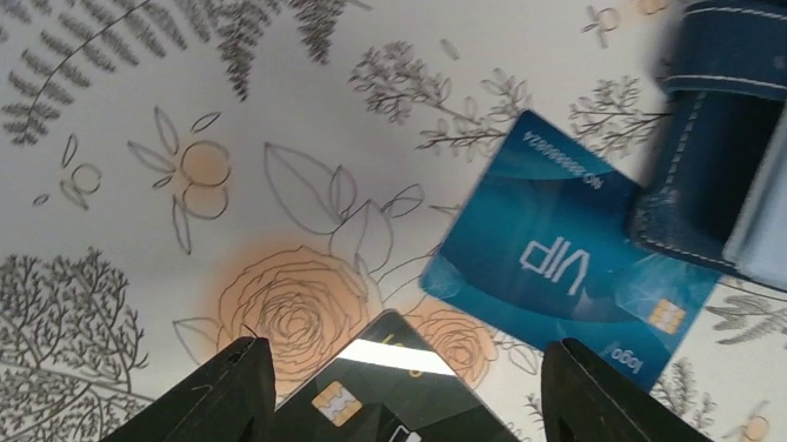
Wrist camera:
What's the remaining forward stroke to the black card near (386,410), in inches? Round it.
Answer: 1 in
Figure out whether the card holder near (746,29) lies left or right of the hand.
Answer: right
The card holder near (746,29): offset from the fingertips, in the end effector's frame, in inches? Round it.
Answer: right: 3 in / up: 2 in / forward: 2 in
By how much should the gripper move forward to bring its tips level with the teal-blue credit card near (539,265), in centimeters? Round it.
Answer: 4 cm
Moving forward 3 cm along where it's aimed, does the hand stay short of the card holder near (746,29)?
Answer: yes
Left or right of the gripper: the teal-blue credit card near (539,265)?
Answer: right
